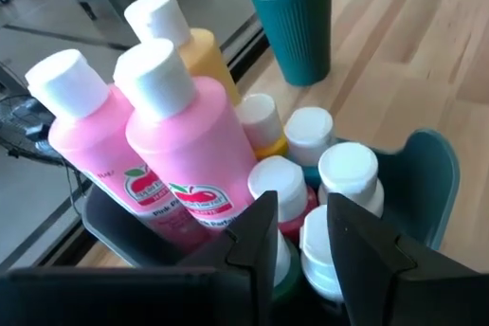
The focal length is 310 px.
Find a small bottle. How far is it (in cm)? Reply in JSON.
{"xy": [186, 136], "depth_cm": 12.6}
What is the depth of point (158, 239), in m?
0.231
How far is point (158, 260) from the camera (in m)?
0.215
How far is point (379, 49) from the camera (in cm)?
35.7
